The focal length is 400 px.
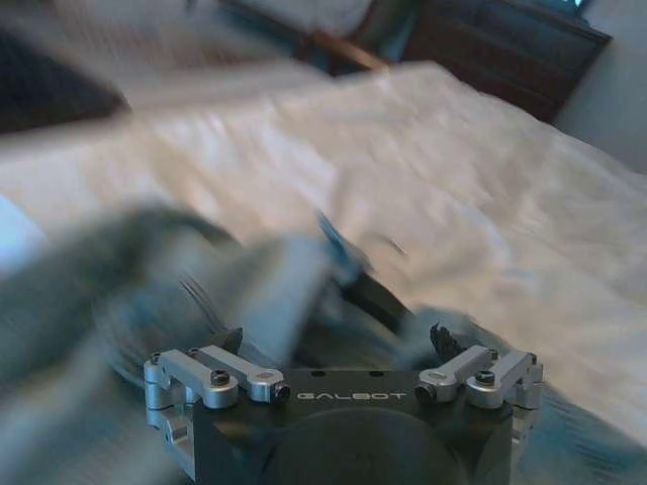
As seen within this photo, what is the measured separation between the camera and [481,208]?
0.674 m

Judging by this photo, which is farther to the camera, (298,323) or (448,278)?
(448,278)

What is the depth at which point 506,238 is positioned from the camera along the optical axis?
62.3cm

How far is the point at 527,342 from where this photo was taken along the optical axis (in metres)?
0.499

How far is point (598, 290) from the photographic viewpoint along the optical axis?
0.583 meters

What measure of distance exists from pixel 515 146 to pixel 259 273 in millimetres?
926

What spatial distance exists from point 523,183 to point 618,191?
0.381m

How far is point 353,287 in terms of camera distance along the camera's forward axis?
14.87 inches

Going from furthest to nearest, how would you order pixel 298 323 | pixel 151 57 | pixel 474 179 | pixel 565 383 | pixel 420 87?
pixel 151 57, pixel 420 87, pixel 474 179, pixel 565 383, pixel 298 323

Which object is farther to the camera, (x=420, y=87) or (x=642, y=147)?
(x=642, y=147)

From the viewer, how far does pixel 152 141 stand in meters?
0.545

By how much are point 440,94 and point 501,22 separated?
181.4 cm

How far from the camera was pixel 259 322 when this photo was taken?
1.099 ft

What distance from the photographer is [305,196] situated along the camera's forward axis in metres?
0.576

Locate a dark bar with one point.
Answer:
(368, 293)

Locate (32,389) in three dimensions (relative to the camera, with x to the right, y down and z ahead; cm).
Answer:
(-18.8, 9.5, 26.0)

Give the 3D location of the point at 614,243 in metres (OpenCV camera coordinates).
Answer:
(0.586, -0.006, 0.774)

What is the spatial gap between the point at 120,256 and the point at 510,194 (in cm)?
72.5
